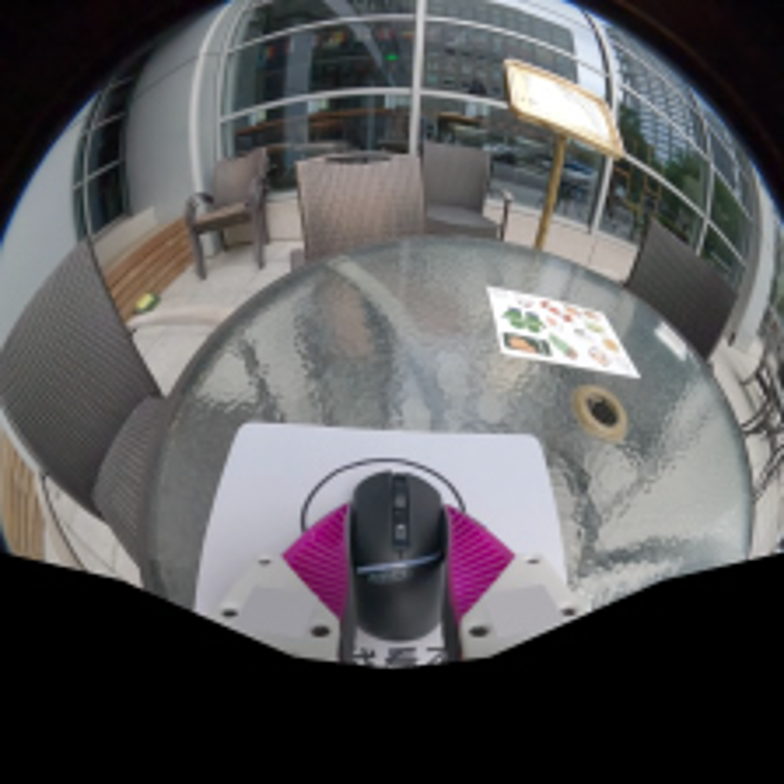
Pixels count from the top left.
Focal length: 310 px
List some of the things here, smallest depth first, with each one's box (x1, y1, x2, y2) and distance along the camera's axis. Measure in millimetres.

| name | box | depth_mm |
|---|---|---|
| white paper sheet | [196, 424, 567, 616] | 224 |
| colorful sticker sheet | [486, 287, 640, 378] | 364 |
| brown wicker chair | [290, 154, 424, 266] | 972 |
| brown wicker chair | [424, 140, 511, 238] | 1844 |
| brown wicker chair | [186, 147, 270, 280] | 1947 |

